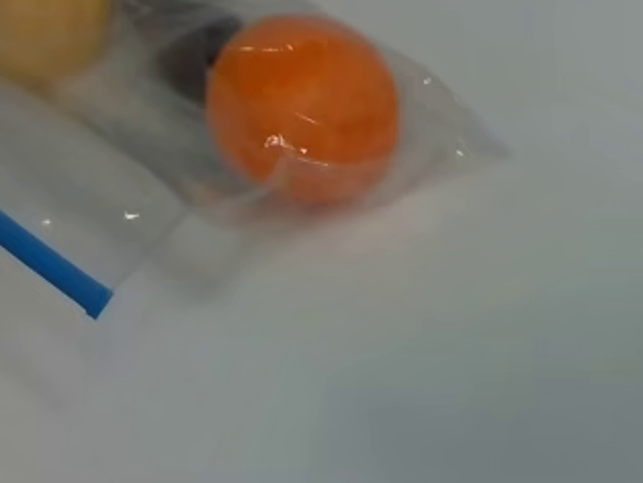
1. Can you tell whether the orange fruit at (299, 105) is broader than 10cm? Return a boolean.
False
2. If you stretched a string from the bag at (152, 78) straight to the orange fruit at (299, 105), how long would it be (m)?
About 0.117m
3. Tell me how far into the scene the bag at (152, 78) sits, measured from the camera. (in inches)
About 22.1in
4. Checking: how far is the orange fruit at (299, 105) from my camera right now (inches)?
About 18.9in
